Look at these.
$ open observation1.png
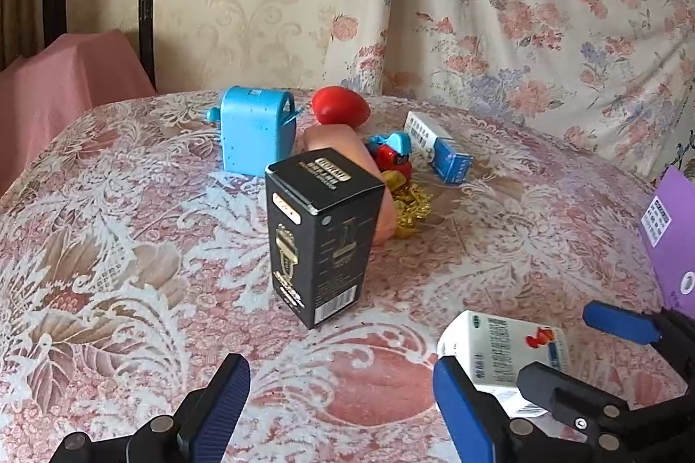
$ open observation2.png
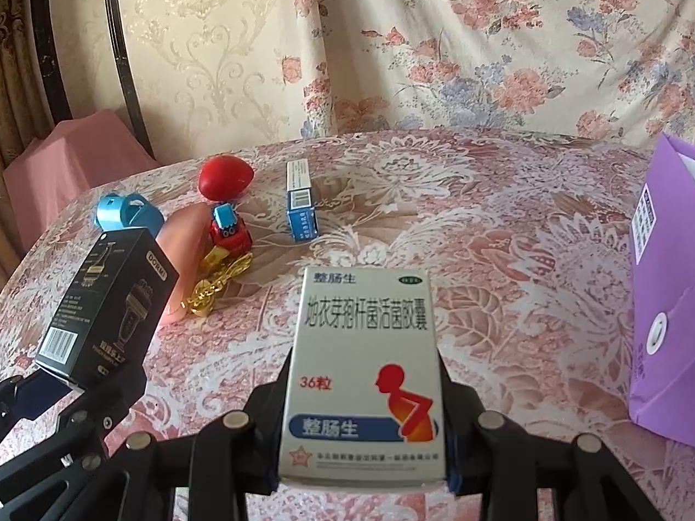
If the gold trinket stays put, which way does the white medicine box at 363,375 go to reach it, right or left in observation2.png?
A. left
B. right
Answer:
A. left
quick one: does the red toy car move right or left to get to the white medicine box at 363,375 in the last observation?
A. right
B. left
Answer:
A. right
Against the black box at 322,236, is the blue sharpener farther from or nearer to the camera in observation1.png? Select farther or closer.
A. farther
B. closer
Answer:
A. farther
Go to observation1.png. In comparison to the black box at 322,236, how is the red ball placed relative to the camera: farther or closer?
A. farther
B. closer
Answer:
A. farther
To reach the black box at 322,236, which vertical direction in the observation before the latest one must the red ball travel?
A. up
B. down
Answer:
B. down
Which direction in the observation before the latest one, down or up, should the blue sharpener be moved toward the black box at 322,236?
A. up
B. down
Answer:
B. down
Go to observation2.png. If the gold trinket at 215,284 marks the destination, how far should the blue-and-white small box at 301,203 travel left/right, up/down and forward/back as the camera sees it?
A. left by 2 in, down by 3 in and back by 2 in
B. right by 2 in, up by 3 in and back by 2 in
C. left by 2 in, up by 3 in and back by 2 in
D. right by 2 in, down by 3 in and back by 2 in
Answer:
A. left by 2 in, down by 3 in and back by 2 in
